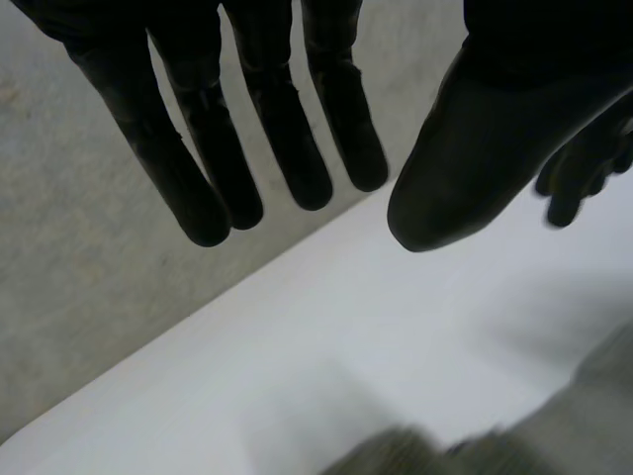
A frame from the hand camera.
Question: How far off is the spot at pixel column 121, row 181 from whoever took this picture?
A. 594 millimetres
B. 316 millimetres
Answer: A

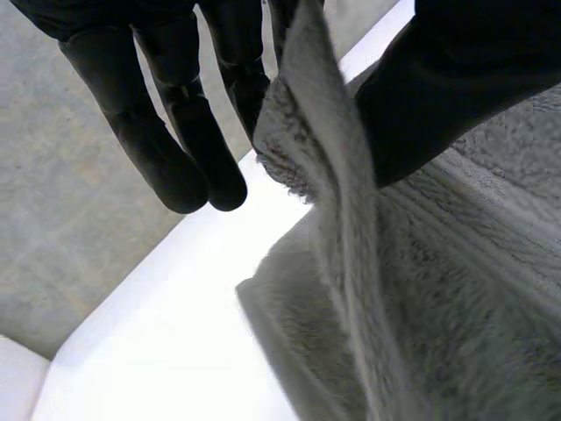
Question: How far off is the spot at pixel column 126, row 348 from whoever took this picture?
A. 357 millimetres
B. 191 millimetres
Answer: A

